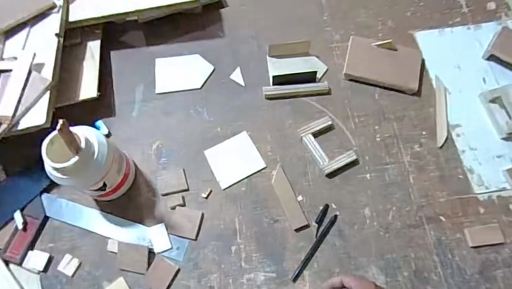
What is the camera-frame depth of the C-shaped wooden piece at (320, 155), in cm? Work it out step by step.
Edges: (311, 122), (344, 170)
Physical size parallel to the image plane ≈ 11.2 cm
Size in the image = sqrt((344 - 311)^2 + (170 - 122)^2) = 58 px
Focal length ≈ 330 px
Depth = focal length * physical size / size in the image = 330 * 11.2 / 58 = 63.7 cm
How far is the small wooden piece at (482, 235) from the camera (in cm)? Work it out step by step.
Edges: (465, 238), (502, 233)
Physical size parallel to the image plane ≈ 6.4 cm
Size in the image = sqrt((502 - 465)^2 + (238 - 233)^2) = 37 px
Depth = focal length * physical size / size in the image = 330 * 6.4 / 37 = 57.1 cm
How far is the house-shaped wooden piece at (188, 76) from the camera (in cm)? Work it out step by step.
Edges: (154, 76), (214, 69)
Physical size parallel to the image plane ≈ 13.0 cm
Size in the image = sqrt((214 - 154)^2 + (76 - 69)^2) = 60 px
Depth = focal length * physical size / size in the image = 330 * 13.0 / 60 = 71.5 cm
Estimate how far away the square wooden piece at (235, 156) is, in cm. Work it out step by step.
Edges: (212, 171), (256, 147)
Physical size parallel to the image plane ≈ 9.7 cm
Size in the image = sqrt((256 - 212)^2 + (171 - 147)^2) = 50 px
Depth = focal length * physical size / size in the image = 330 * 9.7 / 50 = 64.0 cm
